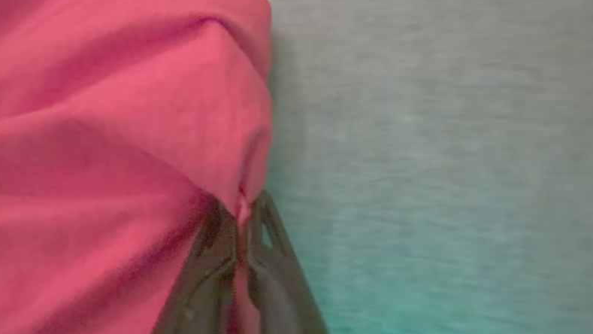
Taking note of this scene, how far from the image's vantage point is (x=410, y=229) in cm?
11.5

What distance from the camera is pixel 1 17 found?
12.8 cm

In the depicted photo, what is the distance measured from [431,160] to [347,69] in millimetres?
42

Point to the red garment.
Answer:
[56,135]

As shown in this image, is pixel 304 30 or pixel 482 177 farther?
pixel 304 30

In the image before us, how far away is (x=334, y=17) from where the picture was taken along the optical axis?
0.14 metres

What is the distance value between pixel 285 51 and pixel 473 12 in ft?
0.22

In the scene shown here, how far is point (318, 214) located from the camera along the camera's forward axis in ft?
0.39

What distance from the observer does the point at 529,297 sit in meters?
0.11

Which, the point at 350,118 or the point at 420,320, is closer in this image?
the point at 420,320

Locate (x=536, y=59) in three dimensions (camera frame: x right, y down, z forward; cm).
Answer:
(7.6, -3.4, 13.0)

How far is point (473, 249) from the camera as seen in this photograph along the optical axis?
0.369 ft

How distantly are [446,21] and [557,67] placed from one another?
3.7cm

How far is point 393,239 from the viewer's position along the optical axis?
11.4 cm

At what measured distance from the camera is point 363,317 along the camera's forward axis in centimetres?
10.9

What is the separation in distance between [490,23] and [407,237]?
0.08 m

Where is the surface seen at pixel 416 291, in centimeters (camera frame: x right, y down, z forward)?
(3.3, 3.5, 11.0)
